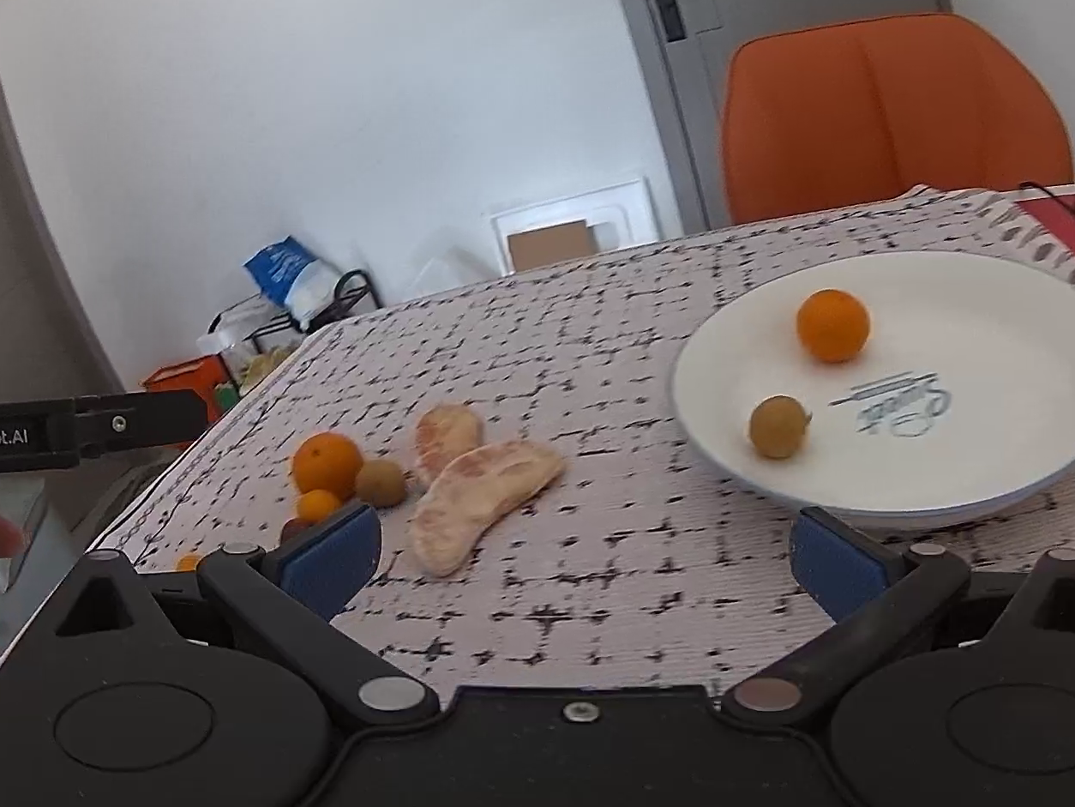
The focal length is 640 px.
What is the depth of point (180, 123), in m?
1.851
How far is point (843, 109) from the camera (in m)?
0.719
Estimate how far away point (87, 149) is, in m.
1.938
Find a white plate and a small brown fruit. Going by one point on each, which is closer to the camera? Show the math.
White plate: at (907, 511), depth ≈ 17.4 cm
Small brown fruit: at (778, 425), depth ≈ 25.4 cm
Compare the depths: 17.4 < 25.4
Answer: white plate
